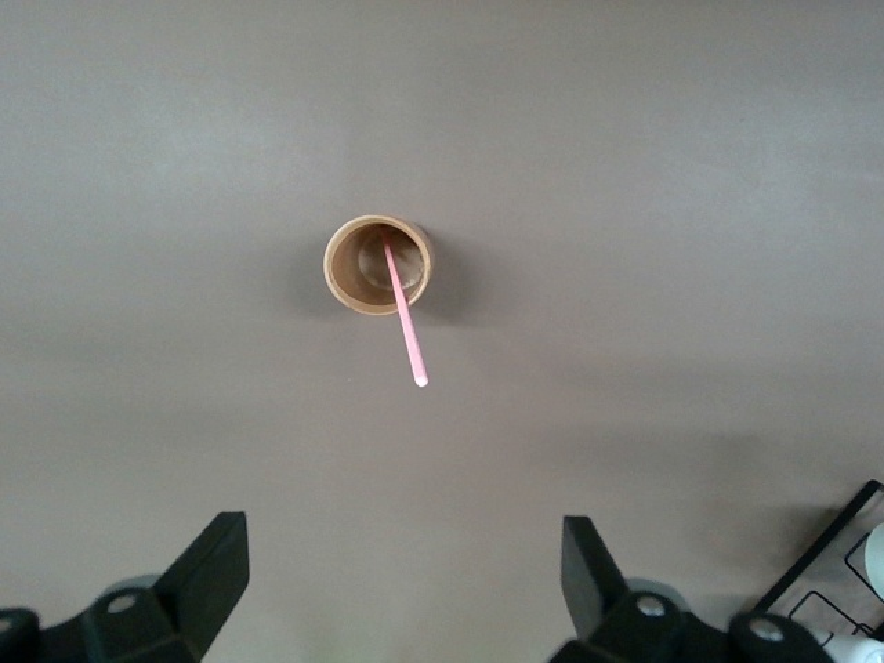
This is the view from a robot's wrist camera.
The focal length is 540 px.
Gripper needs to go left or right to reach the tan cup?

left

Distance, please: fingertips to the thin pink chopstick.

20.1 centimeters

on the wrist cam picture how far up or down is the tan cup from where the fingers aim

8.6 centimeters up

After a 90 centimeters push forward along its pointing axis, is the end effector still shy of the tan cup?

no

